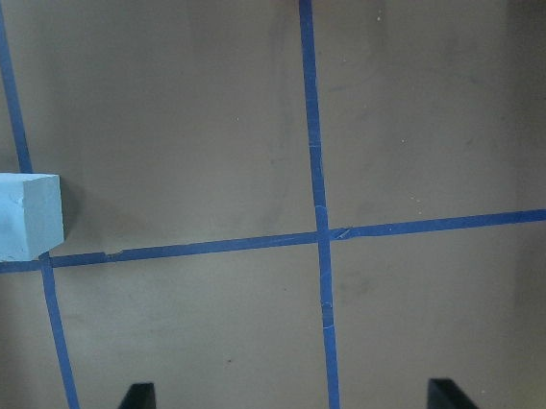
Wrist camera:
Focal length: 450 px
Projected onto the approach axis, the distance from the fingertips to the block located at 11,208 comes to 6.7in.
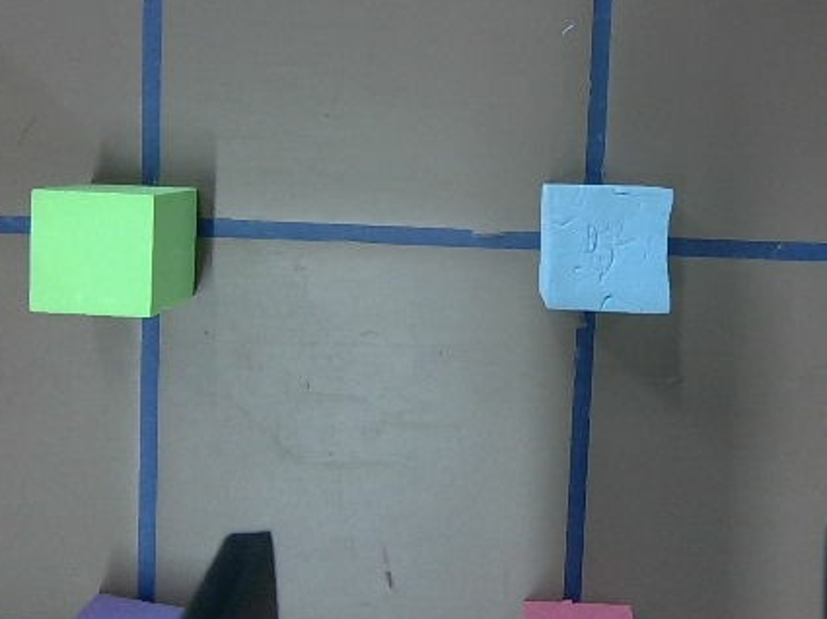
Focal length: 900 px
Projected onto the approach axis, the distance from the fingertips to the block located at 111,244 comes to 10.9in.
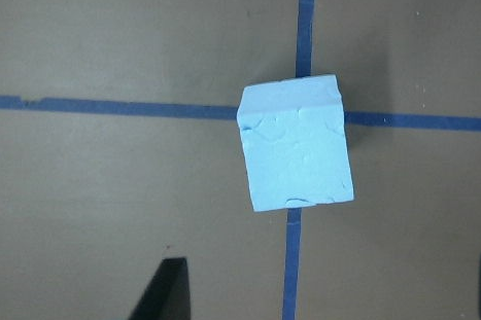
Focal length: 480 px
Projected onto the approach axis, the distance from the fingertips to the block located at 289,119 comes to 4.3in.
